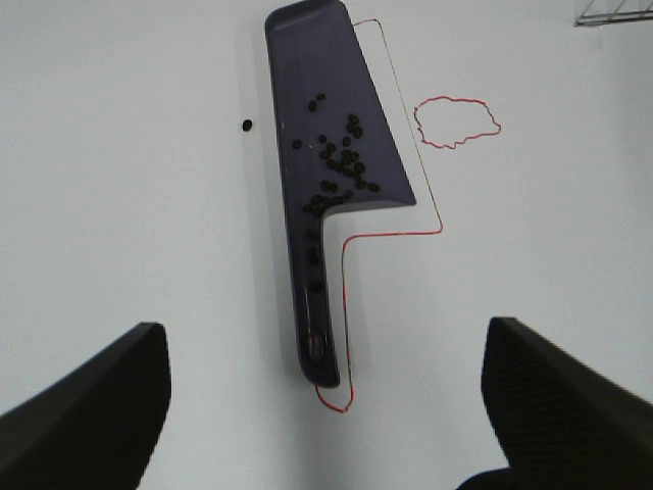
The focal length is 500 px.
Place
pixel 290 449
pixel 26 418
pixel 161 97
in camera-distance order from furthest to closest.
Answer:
pixel 161 97
pixel 290 449
pixel 26 418

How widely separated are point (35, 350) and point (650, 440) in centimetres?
41.8

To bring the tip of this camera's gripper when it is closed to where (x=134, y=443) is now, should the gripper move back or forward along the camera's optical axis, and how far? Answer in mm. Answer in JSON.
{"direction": "back", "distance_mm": 20}

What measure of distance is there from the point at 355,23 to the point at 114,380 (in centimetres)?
45.8

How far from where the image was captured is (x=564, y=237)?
44.6cm

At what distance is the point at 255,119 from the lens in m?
0.45

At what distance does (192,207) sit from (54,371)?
0.527 feet

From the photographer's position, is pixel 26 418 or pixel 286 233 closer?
pixel 26 418

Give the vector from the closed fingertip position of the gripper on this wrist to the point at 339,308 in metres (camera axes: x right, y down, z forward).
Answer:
(0.012, 0.039, 0.292)

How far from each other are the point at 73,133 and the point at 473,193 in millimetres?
352

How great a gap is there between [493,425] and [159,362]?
77 millimetres

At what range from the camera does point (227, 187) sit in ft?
1.42

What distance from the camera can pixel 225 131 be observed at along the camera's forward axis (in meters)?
0.45

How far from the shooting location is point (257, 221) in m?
0.43

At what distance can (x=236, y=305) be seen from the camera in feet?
1.33

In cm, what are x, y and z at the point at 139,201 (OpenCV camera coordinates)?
(-15.5, -1.8, 42.4)

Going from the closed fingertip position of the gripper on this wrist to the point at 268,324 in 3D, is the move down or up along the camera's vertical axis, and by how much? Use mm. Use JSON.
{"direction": "down", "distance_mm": 50}

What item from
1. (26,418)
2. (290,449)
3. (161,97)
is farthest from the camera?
(161,97)

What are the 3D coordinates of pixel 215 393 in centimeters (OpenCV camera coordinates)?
(-8.3, 13.1, 38.8)

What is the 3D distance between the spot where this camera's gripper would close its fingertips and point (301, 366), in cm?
28.3

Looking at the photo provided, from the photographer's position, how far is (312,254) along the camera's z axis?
1.382 feet

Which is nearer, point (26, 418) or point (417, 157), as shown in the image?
point (26, 418)

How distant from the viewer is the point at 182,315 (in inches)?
15.79

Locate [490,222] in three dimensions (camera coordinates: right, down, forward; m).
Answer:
(0.146, -0.001, 0.444)

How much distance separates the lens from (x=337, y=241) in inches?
16.87

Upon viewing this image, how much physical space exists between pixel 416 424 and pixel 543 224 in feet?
0.67
